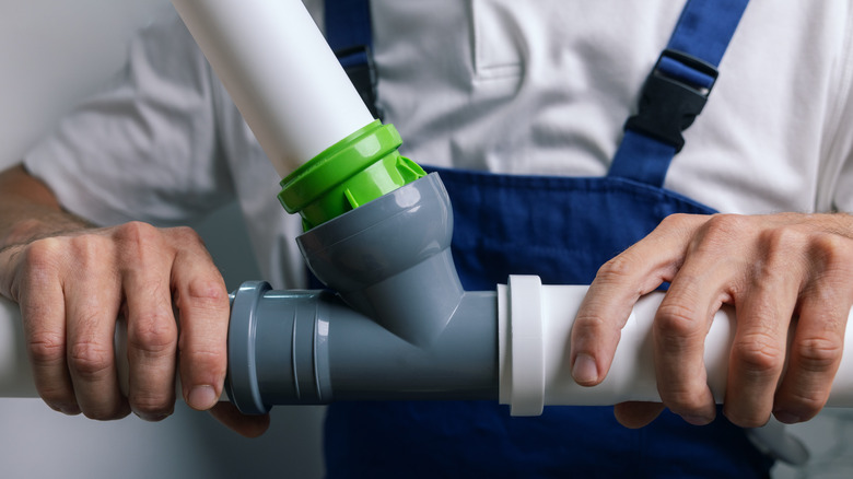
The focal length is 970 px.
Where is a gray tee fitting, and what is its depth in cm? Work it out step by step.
Pixel: (374, 318)
Endpoints: (230, 366), (494, 292)
Size in the image = √((494 − 230)² + (366 − 292)²) = 274 px
Physical size ≈ 13.0 cm
Distance from the camera = focal length × physical size ÷ size in the image = 970 × 13.0 ÷ 274 = 46.0 cm
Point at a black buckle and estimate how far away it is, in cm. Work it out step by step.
Pixel: (672, 100)
Endpoints: (649, 136), (697, 58)
Size in the image = √((697 − 649)² + (136 − 58)²) = 92 px
Physical size ≈ 5.6 cm
Distance from the camera = focal length × physical size ÷ size in the image = 970 × 5.6 ÷ 92 = 59.0 cm
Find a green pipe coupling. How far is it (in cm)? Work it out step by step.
Pixel: (348, 175)
Endpoints: (284, 207), (401, 143)
Size in the image = √((401 − 284)² + (207 − 143)²) = 133 px
Physical size ≈ 6.0 cm
Distance from the camera = focal length × physical size ÷ size in the image = 970 × 6.0 ÷ 133 = 43.8 cm
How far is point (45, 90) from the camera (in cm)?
74.7
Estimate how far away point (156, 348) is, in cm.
45.5
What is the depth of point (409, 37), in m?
0.661
